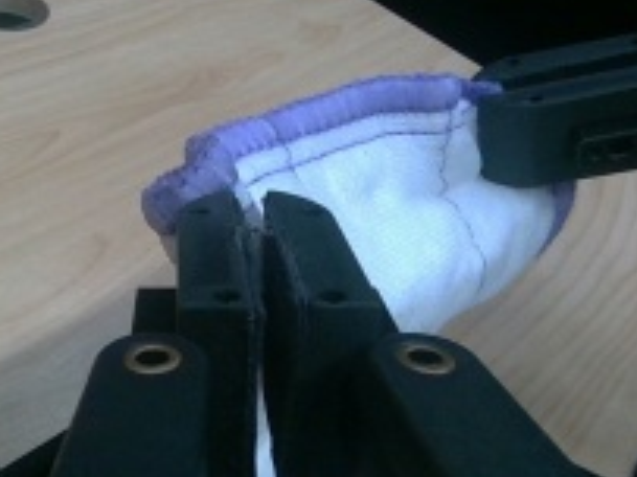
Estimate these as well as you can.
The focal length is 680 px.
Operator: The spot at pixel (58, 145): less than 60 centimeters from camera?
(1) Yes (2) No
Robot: 1
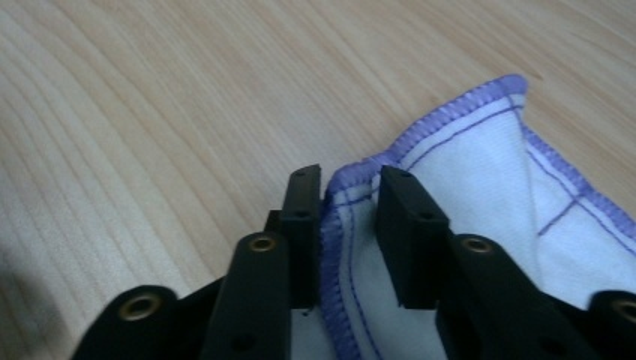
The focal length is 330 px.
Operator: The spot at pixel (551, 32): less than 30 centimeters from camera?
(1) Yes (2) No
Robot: 1
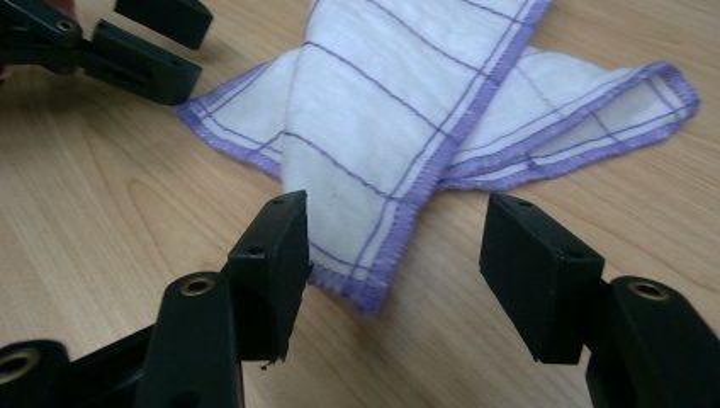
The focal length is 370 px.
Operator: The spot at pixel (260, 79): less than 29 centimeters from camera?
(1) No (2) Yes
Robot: 2
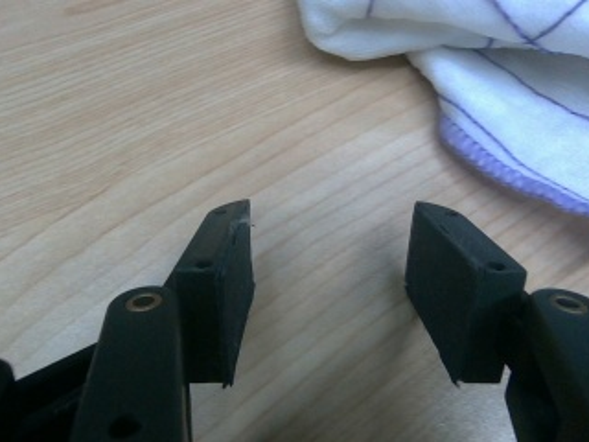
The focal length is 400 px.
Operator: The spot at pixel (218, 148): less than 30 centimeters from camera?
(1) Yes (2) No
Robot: 1
